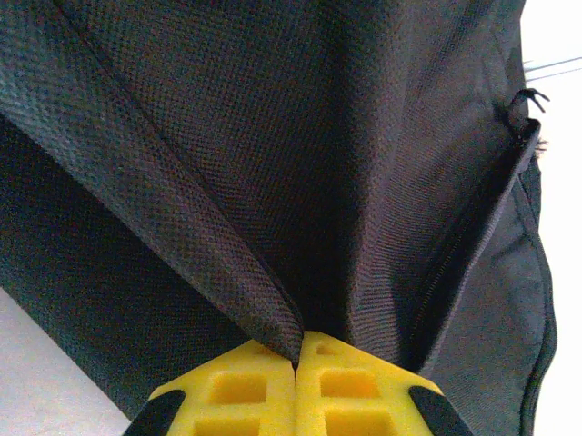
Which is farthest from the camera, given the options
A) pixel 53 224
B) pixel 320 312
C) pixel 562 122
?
pixel 562 122

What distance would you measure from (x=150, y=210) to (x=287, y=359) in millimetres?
41

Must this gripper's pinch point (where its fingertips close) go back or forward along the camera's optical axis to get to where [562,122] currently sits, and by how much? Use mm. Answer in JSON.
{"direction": "forward", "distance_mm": 510}

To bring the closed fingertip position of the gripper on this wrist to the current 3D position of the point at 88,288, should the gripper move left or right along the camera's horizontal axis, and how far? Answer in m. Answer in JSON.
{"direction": "left", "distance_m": 0.052}

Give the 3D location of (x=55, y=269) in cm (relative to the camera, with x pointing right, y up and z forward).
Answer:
(-5.7, -1.3, 8.6)

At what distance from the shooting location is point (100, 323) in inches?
3.56

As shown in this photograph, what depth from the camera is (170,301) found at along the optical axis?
9.7 centimetres

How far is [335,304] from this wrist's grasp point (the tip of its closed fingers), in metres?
0.019

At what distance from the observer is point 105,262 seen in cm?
9.1

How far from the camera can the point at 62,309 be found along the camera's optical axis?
87 mm

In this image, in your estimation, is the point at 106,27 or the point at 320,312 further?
the point at 320,312

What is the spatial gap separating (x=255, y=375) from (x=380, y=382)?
24 millimetres

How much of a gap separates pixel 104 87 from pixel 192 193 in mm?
24

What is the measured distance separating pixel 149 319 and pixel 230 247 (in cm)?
3.9

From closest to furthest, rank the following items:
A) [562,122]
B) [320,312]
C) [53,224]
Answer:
1. [53,224]
2. [320,312]
3. [562,122]

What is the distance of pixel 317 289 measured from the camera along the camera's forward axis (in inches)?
4.25

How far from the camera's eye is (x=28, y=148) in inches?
3.19

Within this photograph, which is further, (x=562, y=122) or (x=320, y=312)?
(x=562, y=122)

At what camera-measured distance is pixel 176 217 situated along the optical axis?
0.067 metres

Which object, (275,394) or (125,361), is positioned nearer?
(275,394)

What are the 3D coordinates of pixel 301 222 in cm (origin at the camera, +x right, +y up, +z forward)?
(0.3, -0.1, 10.5)

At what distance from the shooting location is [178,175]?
69 mm

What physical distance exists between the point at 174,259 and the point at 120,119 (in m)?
0.027

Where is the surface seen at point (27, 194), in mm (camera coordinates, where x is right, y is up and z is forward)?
(-61, 5, 82)

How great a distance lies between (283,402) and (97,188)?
0.050 meters

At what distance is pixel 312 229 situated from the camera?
0.106m

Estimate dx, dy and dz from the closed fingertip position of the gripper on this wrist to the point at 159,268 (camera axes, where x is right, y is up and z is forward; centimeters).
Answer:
(-3.7, 2.1, 0.3)
